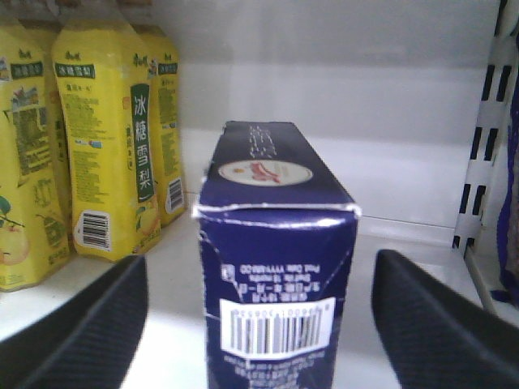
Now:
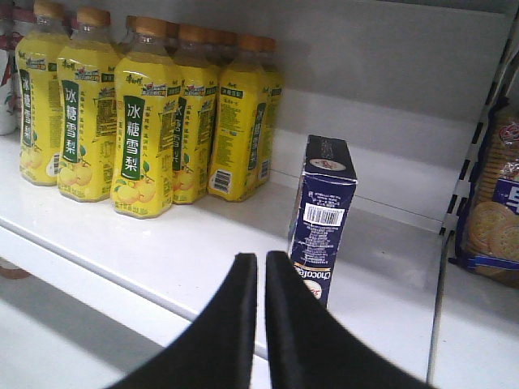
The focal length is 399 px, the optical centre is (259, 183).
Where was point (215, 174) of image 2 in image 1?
[81, 220]
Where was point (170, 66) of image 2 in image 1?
out of view
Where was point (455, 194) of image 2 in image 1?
[468, 184]
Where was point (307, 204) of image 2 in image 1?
[226, 304]
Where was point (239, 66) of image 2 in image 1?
[83, 22]
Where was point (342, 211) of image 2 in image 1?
[330, 303]
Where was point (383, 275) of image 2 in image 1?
hidden
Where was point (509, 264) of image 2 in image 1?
out of view
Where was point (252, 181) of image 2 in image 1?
[153, 218]
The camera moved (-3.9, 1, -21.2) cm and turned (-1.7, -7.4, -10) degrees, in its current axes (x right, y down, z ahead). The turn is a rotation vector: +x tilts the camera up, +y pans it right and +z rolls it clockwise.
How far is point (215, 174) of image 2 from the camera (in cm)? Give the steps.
Same point in image 1: (81, 220)
Lens distortion: small
With the camera's turn undone = (81, 220) rotated by (1.7, 7.4, 10) degrees = (137, 181)
Disparity in x = 137 - 215 = -78 px
Pixels from centre = 137 - 259 = -122 px
Depth = (focal length · move right - pixels from centre · move ahead) / disparity = (399 · (-3.9) - (-122) · (-21.2)) / (-78) = (-1556.1 - 2586.4) / (-78) = -4142.5 / (-78) = 53.1 cm
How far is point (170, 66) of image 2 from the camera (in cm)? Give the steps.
Same point in image 1: out of view, so can't triangulate
Depth ≈ 42.4 cm
